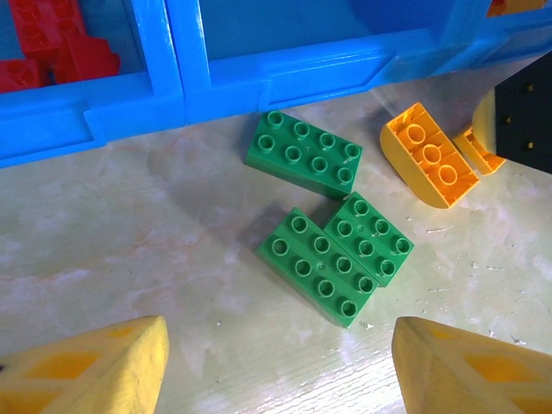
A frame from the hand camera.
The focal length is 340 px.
Tap the green brick at pixel (291, 150) on its right side, camera view. Does the green brick at pixel (291, 150) end up closer or farther, relative to the orange lego at pixel (424, 157)?
farther
Is it untrue that the orange lego at pixel (424, 157) is not right of the green brick at pixel (291, 150)?
yes
